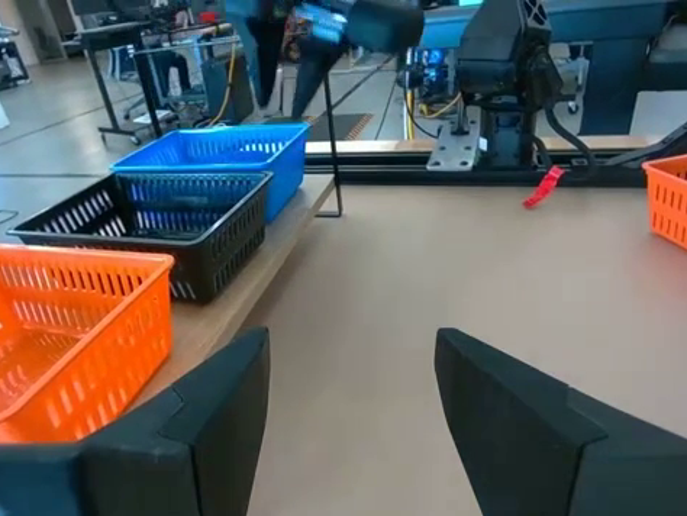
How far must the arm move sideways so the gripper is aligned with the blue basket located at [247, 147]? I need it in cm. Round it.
left 8 cm

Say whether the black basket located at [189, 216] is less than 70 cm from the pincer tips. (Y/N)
Y

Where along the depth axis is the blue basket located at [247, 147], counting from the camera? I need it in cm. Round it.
about 46 cm

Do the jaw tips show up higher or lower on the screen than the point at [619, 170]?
lower

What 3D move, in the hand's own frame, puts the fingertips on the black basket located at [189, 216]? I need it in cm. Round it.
left 12 cm, then down 4 cm, then forward 29 cm

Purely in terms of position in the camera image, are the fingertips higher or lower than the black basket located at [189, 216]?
lower

